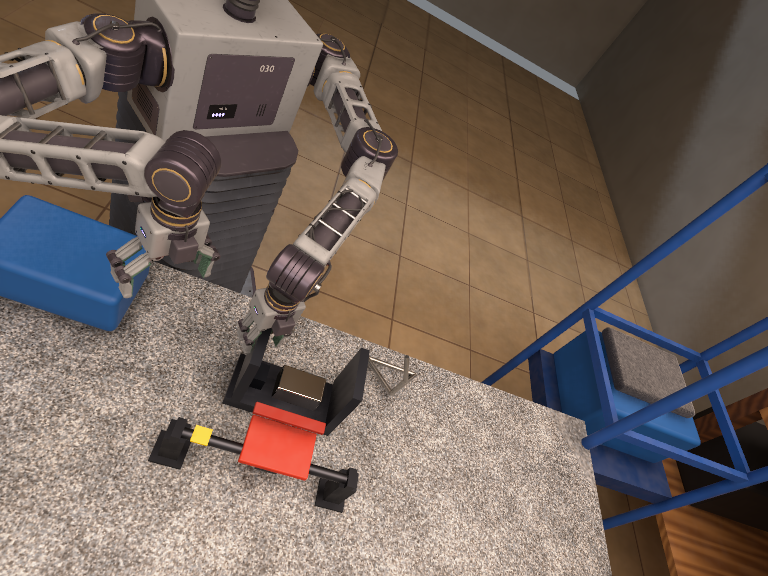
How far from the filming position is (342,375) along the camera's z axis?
3.606 feet

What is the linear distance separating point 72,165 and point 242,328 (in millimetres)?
415

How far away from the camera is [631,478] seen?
165.4 centimetres

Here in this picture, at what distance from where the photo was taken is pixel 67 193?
6.693ft

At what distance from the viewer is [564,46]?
18.062ft

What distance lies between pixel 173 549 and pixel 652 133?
4.65 meters

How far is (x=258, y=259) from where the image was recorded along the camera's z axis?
2.28 m

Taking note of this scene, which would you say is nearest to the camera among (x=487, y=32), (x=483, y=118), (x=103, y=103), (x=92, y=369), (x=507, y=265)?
(x=92, y=369)

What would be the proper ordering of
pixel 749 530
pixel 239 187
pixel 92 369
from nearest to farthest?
pixel 92 369 → pixel 239 187 → pixel 749 530

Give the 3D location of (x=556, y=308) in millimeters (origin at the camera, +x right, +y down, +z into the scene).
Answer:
(1075, 128, 3092)

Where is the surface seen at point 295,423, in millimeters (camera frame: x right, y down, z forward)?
(-166, 254, 929)

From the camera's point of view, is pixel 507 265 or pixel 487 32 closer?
pixel 507 265

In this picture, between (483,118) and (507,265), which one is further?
(483,118)

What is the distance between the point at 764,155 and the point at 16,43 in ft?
14.00

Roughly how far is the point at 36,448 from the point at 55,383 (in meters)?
0.12

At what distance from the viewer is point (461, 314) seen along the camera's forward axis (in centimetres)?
267.3

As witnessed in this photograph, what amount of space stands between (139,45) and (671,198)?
386.8cm

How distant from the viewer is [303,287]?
798mm

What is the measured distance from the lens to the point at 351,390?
991 millimetres

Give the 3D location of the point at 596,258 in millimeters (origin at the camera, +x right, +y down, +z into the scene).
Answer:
(1579, -219, 3686)

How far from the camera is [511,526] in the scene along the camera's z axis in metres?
1.17

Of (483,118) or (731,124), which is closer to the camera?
(731,124)

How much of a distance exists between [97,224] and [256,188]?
369 millimetres
